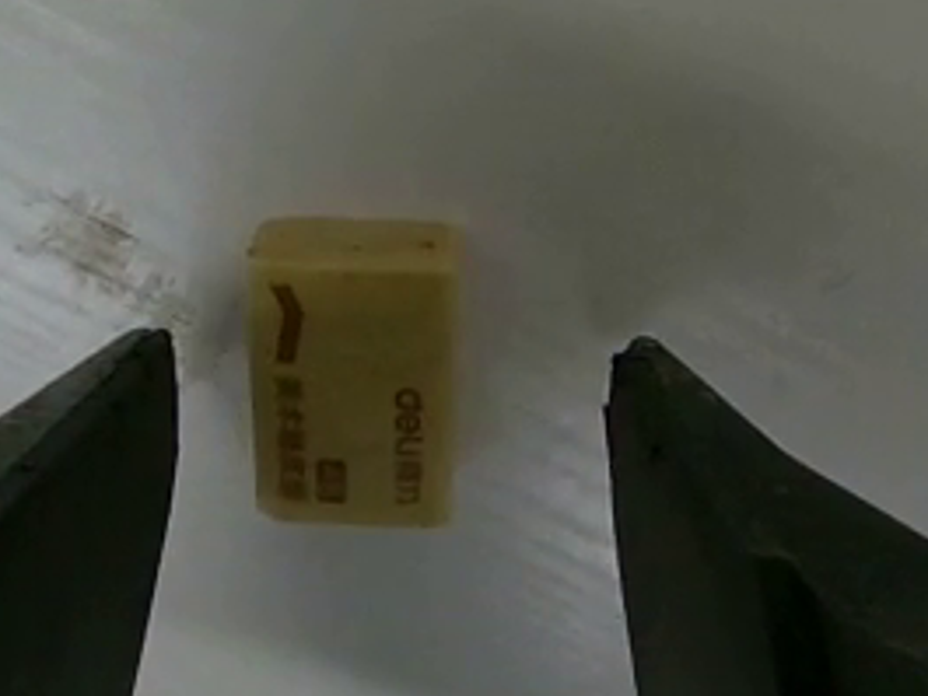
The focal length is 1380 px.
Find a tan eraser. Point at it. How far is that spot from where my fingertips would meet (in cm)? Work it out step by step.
Where the fingertips would meet: pixel (386, 366), depth ≈ 14.9 cm
Tan eraser: pixel (358, 368), depth ≈ 14.6 cm
Ahead = object depth - fingertip depth = 14.6 - 14.9 = -0.3 cm
Right of the fingertips ≈ -0.3 cm
Down from the fingertips ≈ 0.0 cm
Distance = sqrt(ahead^2 + right^2 + down^2) = sqrt((-0.3)^2 + (-0.3)^2 + 0.0^2) = 0.4 cm
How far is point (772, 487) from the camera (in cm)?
10.0
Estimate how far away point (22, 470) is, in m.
0.10
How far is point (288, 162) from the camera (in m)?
0.15
